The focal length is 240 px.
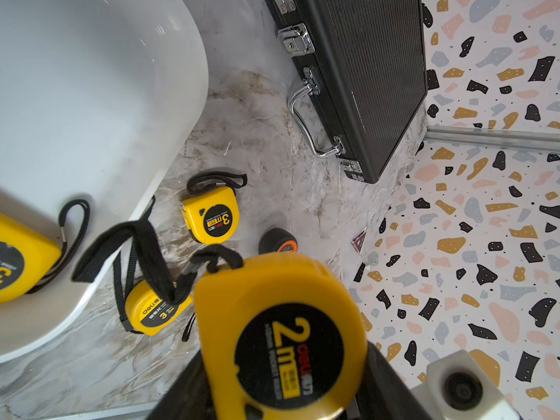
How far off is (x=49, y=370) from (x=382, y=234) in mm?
702

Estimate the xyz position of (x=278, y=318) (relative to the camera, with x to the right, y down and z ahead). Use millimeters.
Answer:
(0, 30, 69)

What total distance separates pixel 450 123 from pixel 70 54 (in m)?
0.795

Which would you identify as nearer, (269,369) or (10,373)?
(269,369)

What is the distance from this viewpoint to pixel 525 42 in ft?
1.426

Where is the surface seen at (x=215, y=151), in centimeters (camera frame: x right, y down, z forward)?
(-7.1, -6.0, 27.4)

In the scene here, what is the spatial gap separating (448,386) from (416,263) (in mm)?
553

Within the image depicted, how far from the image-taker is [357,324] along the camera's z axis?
73 mm

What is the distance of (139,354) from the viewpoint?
279 millimetres

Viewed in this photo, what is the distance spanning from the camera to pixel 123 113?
208mm

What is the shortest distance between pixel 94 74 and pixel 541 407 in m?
0.803

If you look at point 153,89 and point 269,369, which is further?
point 153,89

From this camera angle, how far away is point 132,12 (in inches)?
7.75

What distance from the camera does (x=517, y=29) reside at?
1.394ft

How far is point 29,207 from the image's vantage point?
0.611ft

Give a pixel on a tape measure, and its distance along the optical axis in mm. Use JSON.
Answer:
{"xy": [283, 330], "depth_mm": 69}

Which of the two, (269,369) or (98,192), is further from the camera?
(98,192)

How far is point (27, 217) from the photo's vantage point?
18.7 cm
